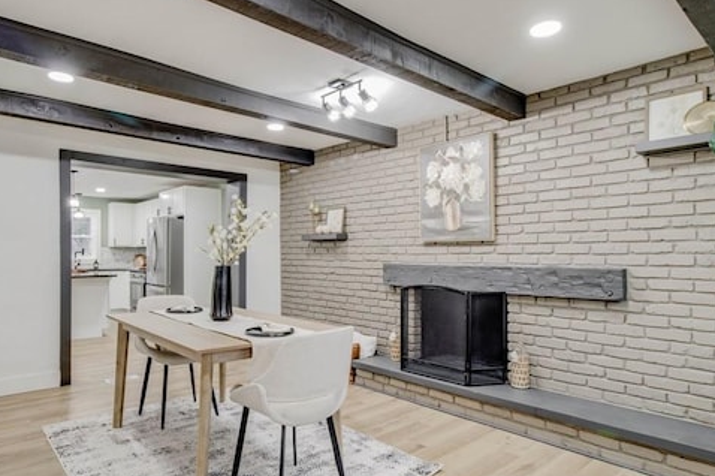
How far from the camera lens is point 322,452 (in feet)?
8.97

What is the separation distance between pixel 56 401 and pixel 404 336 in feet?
9.47

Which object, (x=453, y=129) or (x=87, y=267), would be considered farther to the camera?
(x=87, y=267)

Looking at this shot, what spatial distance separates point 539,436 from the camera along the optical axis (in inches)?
120

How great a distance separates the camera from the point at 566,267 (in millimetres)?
3254

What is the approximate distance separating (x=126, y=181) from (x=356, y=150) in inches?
157

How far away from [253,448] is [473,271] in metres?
2.07

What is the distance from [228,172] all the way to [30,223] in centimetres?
203

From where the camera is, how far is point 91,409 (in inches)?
132

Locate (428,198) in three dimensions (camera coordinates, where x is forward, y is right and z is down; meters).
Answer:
(4.14, 0.61, -0.34)

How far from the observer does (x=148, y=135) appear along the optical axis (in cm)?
404

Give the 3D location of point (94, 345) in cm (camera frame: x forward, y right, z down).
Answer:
(561, -330, 135)

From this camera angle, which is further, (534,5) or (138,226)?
(138,226)

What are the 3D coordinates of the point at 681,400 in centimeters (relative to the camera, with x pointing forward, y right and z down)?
(280, 187, 95)

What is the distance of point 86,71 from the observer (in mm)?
2544

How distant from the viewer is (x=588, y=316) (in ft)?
10.5

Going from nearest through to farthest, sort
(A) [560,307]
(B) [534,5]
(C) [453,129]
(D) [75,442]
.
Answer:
1. (B) [534,5]
2. (D) [75,442]
3. (A) [560,307]
4. (C) [453,129]

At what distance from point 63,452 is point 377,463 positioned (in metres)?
1.85

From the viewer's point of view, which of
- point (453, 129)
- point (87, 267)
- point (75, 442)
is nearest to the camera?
point (75, 442)

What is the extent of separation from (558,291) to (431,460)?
144 centimetres

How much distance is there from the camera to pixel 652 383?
9.55ft

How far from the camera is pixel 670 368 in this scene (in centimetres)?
285

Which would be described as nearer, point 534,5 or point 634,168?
point 534,5
